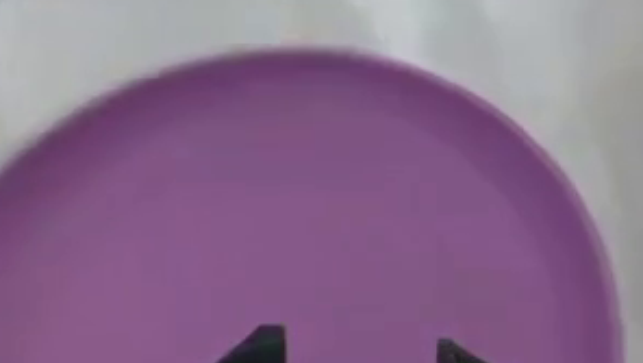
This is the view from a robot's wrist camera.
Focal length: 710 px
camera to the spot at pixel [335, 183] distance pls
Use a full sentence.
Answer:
Relative to the camera, the spot at pixel [335, 183] sits at a depth of 0.222 m.
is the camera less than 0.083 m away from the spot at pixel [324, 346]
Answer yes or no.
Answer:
no
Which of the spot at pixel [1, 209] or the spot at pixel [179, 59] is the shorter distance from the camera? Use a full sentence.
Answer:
Of the spot at pixel [179, 59] and the spot at pixel [1, 209], the one nearer the lens is the spot at pixel [1, 209].
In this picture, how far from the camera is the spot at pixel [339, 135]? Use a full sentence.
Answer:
The spot at pixel [339, 135] has a depth from the camera of 0.229 m.
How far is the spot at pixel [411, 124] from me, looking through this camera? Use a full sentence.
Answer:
The spot at pixel [411, 124] is at a depth of 0.223 m.
